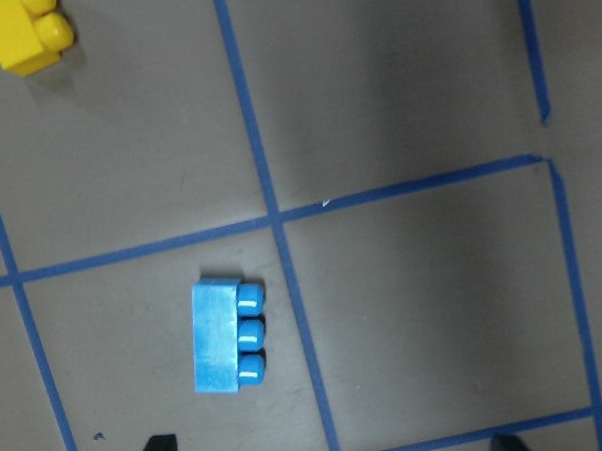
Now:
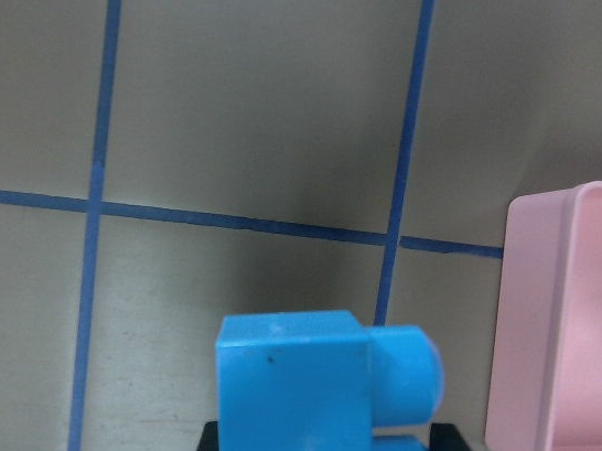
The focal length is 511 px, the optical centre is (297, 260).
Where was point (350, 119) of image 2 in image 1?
out of view
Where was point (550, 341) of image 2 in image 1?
out of view
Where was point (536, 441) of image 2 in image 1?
out of view
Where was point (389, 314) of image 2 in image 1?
out of view
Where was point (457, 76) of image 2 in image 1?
out of view
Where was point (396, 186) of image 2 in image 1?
out of view
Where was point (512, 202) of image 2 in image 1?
out of view
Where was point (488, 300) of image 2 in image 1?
out of view
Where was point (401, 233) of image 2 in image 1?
out of view
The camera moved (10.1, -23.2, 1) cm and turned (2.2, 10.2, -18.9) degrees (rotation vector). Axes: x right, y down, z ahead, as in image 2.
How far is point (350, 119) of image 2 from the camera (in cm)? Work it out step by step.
In image 1: out of view, so can't triangulate
Depth ~ 40.8 cm
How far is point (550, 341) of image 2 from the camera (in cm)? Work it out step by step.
In image 1: out of view, so can't triangulate
Depth ~ 35.2 cm
